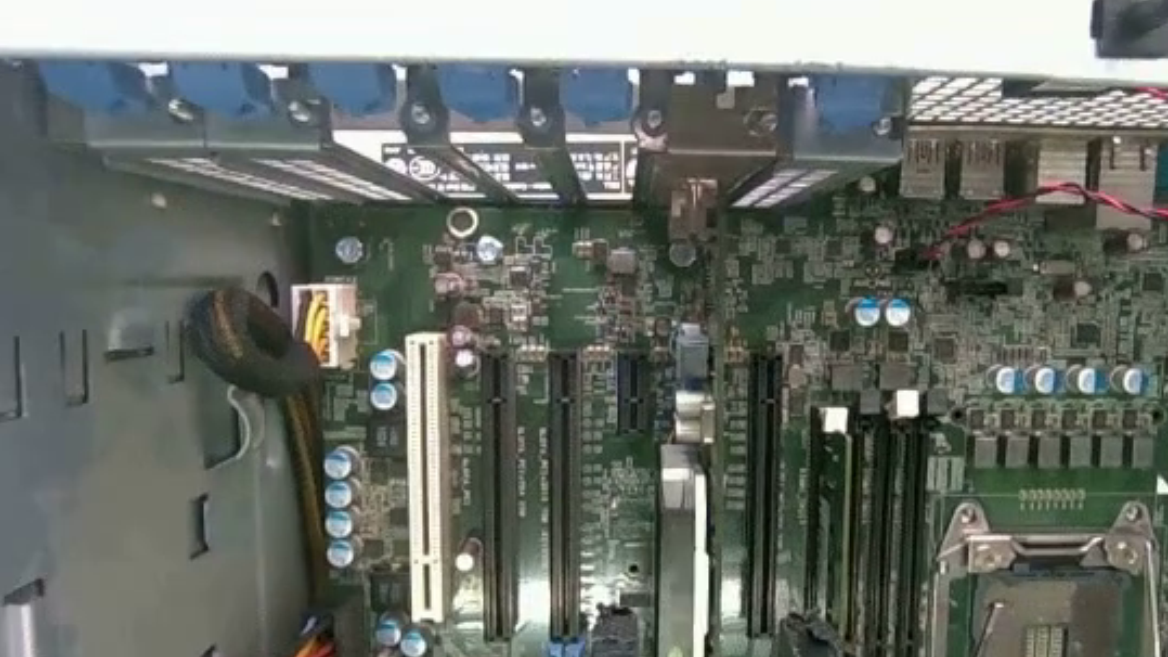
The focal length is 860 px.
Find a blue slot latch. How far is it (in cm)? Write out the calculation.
Pixel: (477, 92)
Edge pixels: (443, 93), (516, 93)
Size in the image = 516 - 443 = 73 px
Actual size ≈ 1.2 cm
Distance = focal length * actual size / size in the image = 860 * 1.2 / 73 = 14.1 cm
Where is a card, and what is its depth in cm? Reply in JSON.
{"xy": [679, 647], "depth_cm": 20.2}
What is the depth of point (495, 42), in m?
0.109
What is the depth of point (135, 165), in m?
0.168
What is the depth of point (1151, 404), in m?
0.275
